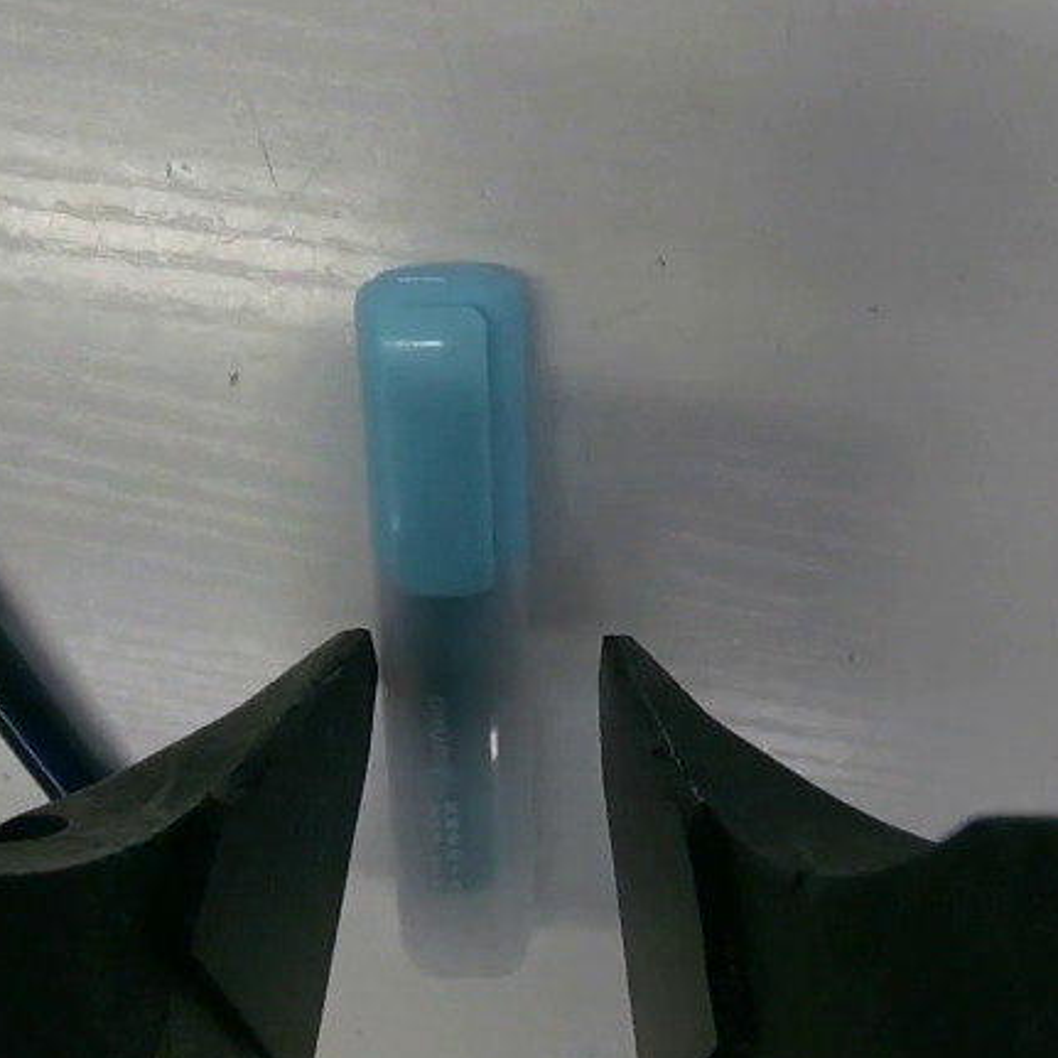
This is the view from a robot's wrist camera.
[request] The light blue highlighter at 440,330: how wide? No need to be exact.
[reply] approximately 2 cm
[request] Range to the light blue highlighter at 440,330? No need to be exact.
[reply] approximately 13 cm
